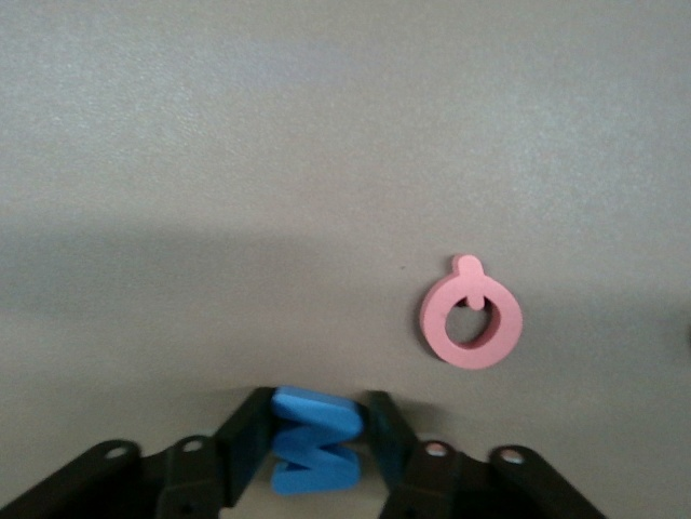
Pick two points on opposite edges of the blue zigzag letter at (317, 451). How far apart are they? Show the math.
Physical span ~ 3.5 cm
Opposite edges: (317, 393), (317, 491)
Span in the image = 491 - 393 = 98 px
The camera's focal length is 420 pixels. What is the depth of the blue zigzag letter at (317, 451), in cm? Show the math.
Distance = focal length * physical span / span in the image = 420 * 3.5 / 98 = 15.0 cm
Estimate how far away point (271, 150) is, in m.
0.140
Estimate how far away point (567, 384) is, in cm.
14.8
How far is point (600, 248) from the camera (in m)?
0.141
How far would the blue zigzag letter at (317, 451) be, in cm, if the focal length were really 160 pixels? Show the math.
Distance = focal length * physical span / span in the image = 160 * 3.5 / 98 = 5.7 cm
